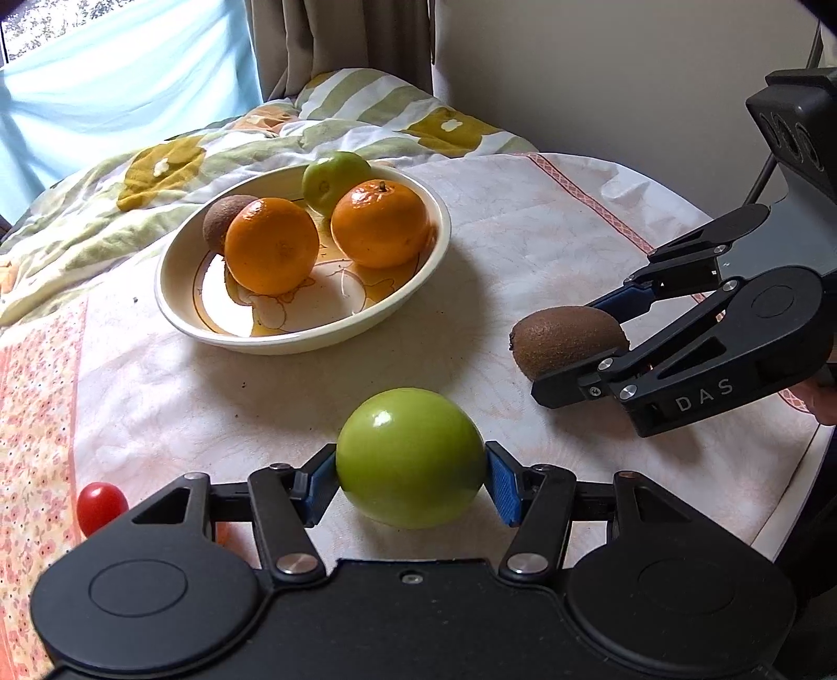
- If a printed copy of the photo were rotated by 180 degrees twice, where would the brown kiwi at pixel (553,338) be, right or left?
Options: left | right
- right
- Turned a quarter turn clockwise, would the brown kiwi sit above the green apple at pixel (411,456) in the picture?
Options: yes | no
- no
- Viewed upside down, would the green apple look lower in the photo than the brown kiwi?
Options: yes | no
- no
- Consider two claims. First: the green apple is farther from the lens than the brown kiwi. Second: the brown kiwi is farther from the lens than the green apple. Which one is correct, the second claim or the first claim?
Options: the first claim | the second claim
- the second claim
